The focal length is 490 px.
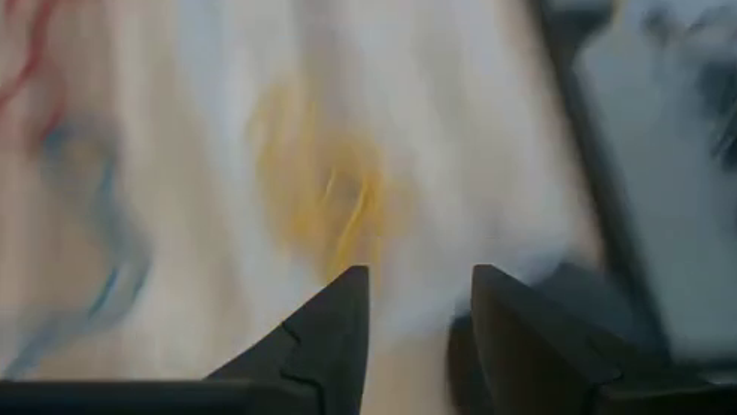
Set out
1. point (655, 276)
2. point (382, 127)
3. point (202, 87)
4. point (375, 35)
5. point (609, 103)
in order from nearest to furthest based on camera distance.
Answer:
1. point (202, 87)
2. point (382, 127)
3. point (375, 35)
4. point (655, 276)
5. point (609, 103)

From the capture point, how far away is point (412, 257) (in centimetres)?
27.8

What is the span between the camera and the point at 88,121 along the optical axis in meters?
0.219

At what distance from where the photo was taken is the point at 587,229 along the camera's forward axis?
1.190 feet

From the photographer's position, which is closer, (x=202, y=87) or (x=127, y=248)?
(x=127, y=248)

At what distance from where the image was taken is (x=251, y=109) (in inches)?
10.24

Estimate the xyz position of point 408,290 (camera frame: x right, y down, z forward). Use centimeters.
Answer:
(2.2, 4.6, 27.0)

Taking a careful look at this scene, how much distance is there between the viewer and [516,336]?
8.1 cm

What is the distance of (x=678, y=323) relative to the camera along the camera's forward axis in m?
0.380

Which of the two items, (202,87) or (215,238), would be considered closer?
(215,238)

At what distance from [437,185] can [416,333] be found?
0.306 feet

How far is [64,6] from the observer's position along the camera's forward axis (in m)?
0.230

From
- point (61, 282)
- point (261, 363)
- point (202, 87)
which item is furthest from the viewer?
point (202, 87)

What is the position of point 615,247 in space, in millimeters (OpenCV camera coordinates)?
(184, 29, 358)

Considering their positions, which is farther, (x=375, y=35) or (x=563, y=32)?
(x=563, y=32)

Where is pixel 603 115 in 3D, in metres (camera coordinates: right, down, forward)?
(0.208, -0.081, 0.423)

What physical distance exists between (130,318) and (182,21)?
0.155 meters

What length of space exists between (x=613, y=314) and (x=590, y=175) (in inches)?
4.65

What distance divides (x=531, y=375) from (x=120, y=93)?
225 millimetres

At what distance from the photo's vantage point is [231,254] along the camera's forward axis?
0.231m

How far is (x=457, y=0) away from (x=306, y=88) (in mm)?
170

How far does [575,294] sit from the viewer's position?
0.970 ft

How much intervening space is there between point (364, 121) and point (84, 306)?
0.573 feet
